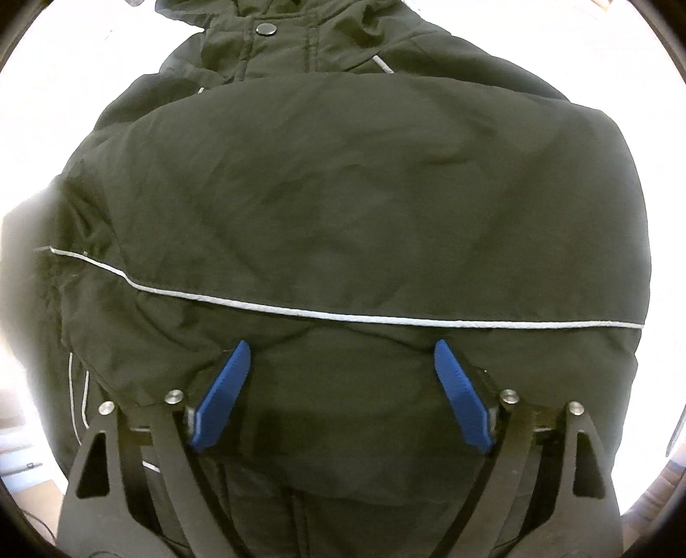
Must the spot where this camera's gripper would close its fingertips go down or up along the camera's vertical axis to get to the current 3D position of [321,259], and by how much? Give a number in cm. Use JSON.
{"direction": "up", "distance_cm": 4.4}

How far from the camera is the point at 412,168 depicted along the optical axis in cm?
11.8

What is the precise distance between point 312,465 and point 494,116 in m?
0.216

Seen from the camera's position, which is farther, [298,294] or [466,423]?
[298,294]

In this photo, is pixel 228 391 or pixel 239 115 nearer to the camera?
pixel 228 391

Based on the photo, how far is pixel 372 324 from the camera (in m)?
0.116

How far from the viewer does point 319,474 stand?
0.105 m

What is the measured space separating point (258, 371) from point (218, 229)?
0.250 ft

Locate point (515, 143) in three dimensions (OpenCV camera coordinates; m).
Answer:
(0.100, -0.075, 0.110)

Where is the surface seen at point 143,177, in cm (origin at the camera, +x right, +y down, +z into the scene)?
(-13.9, -7.0, 13.9)

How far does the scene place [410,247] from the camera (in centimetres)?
11.5

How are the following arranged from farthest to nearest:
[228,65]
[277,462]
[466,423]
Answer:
[228,65], [277,462], [466,423]

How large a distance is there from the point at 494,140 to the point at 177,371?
218 millimetres

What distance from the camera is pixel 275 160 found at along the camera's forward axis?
0.408 feet

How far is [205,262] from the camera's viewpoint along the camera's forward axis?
0.128 meters

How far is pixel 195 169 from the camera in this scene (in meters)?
0.130

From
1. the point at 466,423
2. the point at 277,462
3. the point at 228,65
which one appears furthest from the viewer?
the point at 228,65

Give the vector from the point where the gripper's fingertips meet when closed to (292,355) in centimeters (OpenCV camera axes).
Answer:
(-2.3, 0.1, -1.0)

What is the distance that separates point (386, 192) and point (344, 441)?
0.121m

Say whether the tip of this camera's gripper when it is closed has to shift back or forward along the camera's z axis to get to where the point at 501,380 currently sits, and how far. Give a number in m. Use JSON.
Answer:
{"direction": "back", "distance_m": 0.026}

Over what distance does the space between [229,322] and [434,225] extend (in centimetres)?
11.1

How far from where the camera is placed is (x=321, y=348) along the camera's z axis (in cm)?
11.9

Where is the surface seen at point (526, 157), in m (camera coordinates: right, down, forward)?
(0.106, -0.067, 0.109)

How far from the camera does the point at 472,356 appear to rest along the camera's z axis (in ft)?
0.354

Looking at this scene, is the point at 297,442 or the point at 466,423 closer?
the point at 466,423

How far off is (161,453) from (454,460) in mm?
127

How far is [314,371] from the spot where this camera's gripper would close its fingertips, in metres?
0.019
